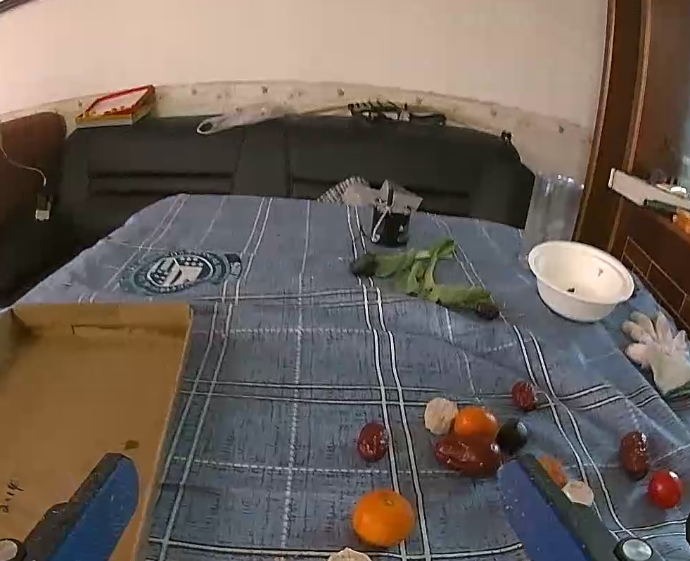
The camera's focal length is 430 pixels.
| the surface at 506,178 or the surface at 539,367 farther away | the surface at 506,178 |
| real distance the surface at 150,375 to the surface at 506,178 | 1.34 metres |
| range to the surface at 584,77 | 1.42 metres |
| the surface at 657,332 observed depth | 0.45 metres |
| the surface at 43,104 depth (from camera) | 1.58 metres |
| the surface at 224,67 depth | 1.52 metres |
| depth at the surface at 150,375 | 0.33 metres |
